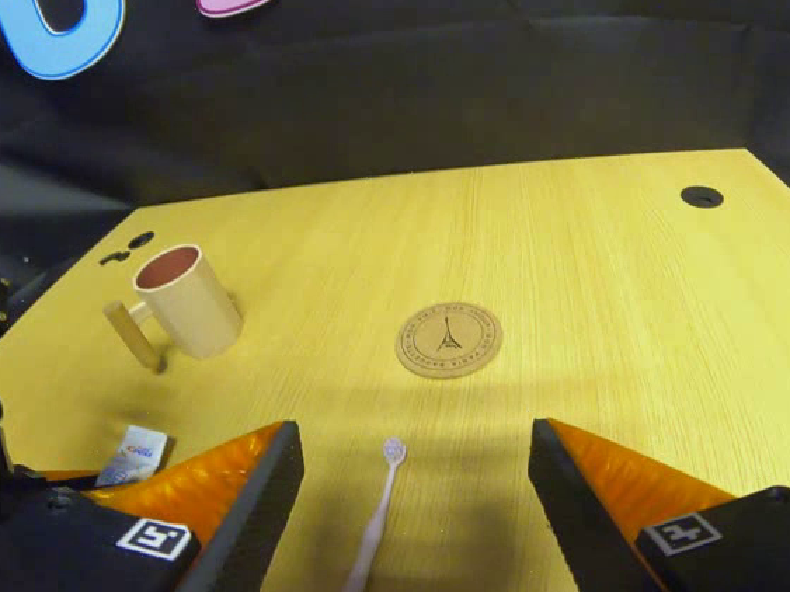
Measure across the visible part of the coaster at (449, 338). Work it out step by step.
Real size ≈ 8.2 cm
Edge pixels: (399, 340), (500, 340)
Size in the image = 500 − 399 = 101 px
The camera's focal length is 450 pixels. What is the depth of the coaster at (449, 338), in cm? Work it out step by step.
Distance = focal length × real size / size in the image = 450 × 8.2 / 101 = 36.5 cm
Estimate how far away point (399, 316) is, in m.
0.388
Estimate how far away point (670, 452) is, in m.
0.210
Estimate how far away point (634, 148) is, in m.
0.536
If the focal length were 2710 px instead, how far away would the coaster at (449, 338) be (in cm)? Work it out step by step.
Distance = focal length × real size / size in the image = 2710 × 8.2 / 101 = 220.0 cm
